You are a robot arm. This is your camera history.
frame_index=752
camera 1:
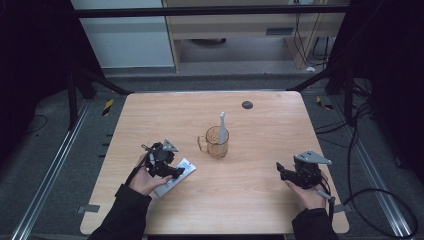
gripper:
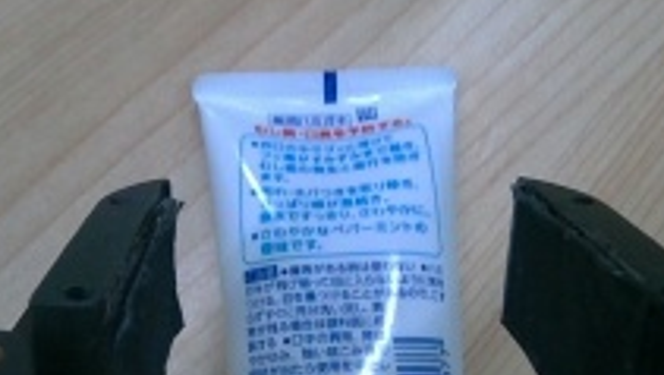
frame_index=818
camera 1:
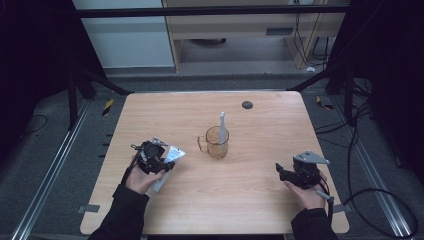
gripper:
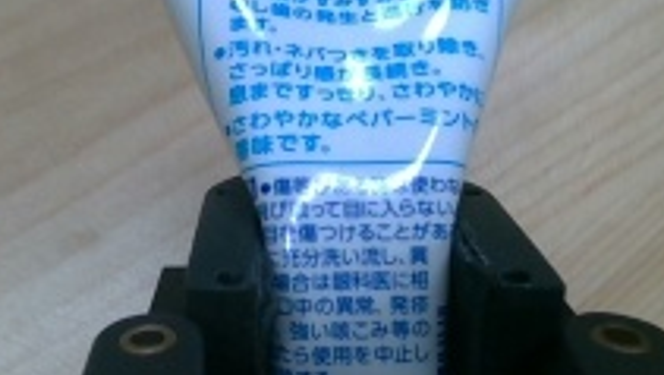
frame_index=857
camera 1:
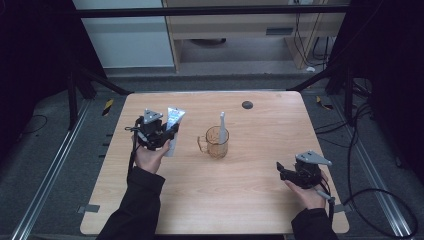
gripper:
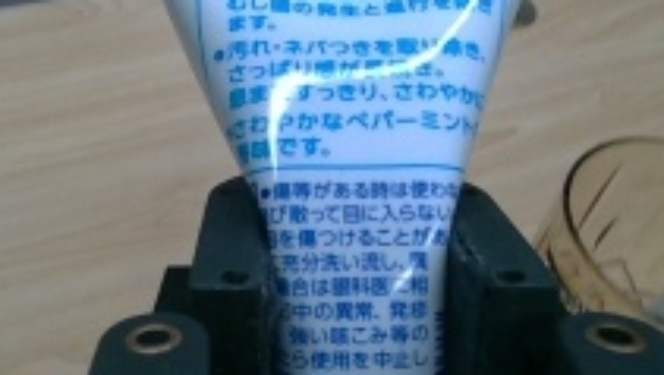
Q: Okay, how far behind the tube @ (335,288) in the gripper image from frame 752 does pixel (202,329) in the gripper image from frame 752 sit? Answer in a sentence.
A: Depth difference is 21 mm.
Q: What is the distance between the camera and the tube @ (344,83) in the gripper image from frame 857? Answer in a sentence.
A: I'd estimate 91 mm.
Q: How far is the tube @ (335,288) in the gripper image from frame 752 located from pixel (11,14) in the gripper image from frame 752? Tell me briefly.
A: Looks like 113 mm.
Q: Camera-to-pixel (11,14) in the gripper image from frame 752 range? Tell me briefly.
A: Looks like 171 mm.
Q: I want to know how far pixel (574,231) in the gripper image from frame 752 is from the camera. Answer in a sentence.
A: I'd say 89 mm.
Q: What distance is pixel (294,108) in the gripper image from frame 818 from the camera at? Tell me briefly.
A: Approximately 90 mm.
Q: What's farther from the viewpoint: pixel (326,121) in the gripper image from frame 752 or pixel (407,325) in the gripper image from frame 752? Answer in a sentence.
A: Pixel (326,121) in the gripper image from frame 752 sits farther back.
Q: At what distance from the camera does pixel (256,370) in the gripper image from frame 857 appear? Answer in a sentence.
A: That's 77 mm.
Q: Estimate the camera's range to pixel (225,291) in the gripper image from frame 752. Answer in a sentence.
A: It's roughly 141 mm from the lens.
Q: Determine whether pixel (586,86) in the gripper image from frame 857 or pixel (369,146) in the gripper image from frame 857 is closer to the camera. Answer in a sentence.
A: Pixel (369,146) in the gripper image from frame 857 is in front.
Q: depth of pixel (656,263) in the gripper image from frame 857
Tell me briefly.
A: Close to 263 mm.
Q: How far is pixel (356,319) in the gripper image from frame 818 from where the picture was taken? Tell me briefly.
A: Roughly 87 mm from the viewpoint.
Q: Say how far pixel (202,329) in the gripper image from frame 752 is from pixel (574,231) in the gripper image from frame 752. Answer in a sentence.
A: It's about 92 mm.
